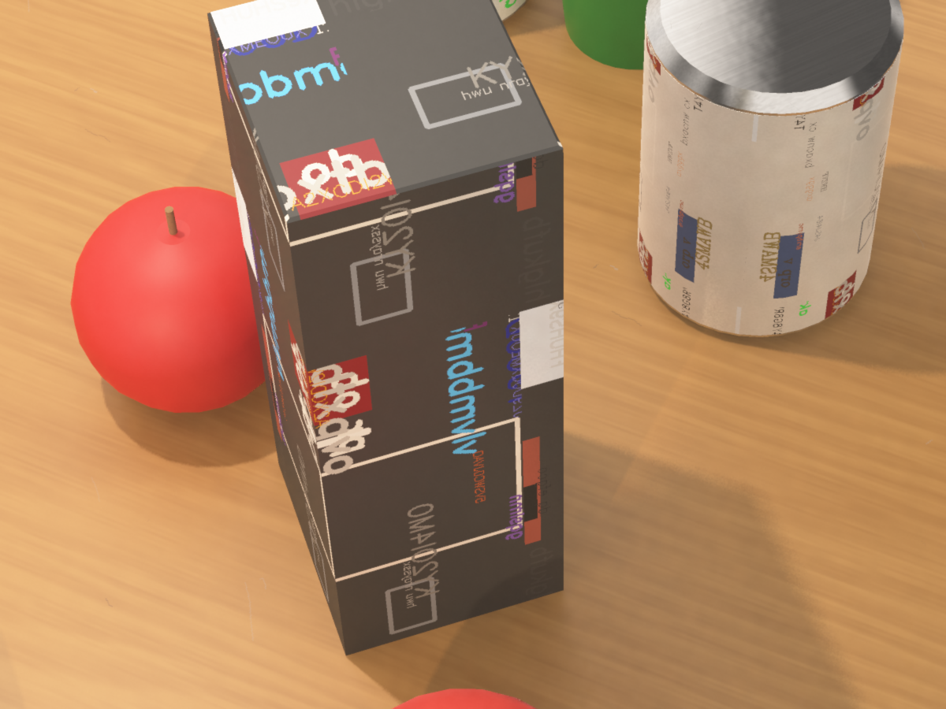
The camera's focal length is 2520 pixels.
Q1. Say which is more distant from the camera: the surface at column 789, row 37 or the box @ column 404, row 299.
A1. The surface at column 789, row 37.

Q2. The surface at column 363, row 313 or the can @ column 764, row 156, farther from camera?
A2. The can @ column 764, row 156.

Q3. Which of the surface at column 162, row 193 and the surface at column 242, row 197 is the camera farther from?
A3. The surface at column 162, row 193.

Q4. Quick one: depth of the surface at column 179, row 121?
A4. 85.1 cm.

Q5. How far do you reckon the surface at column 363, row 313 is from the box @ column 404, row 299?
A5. 1.0 cm.

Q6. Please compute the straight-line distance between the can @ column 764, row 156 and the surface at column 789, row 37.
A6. 3.4 cm.

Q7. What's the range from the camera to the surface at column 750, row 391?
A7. 77.5 cm.

